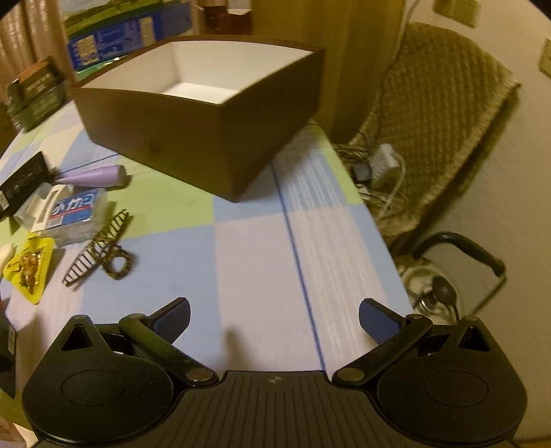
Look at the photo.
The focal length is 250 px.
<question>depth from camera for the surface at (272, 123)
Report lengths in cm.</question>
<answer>26.3 cm</answer>
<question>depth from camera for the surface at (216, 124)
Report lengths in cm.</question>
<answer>19.4 cm</answer>
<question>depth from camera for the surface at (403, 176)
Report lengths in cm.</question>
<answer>67.3 cm</answer>
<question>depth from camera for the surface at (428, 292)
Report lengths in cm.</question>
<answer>35.1 cm</answer>
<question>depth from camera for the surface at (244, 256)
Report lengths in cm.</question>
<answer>23.4 cm</answer>
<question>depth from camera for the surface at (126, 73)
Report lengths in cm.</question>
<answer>35.9 cm</answer>
